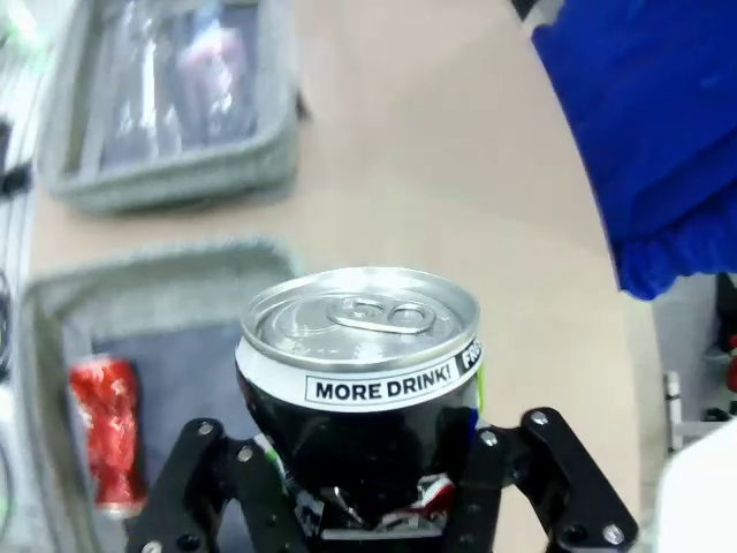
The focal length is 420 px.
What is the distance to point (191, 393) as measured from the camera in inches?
11.85

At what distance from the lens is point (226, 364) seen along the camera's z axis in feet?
1.02

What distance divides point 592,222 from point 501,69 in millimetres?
215

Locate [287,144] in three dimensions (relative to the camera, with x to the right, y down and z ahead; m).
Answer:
(-0.062, -0.106, 0.298)

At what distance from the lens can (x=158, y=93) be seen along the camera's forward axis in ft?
1.08

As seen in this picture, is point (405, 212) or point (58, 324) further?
point (405, 212)

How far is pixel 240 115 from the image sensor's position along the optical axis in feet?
1.09

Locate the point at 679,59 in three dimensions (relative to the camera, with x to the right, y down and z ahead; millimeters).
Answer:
(327, -238, 303)

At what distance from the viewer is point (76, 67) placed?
296 mm

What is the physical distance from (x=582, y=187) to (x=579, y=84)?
15.2cm

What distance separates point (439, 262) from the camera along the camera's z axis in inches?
14.56

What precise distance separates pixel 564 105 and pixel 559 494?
0.53 metres

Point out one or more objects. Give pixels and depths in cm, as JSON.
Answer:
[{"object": "dark silver-topped can", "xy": [359, 361], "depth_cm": 9.4}]

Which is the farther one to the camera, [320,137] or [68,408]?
[320,137]

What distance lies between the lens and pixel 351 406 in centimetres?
9.0

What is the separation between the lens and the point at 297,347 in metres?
0.10

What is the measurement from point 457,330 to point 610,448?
0.38 meters

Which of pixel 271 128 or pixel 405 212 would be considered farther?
pixel 405 212
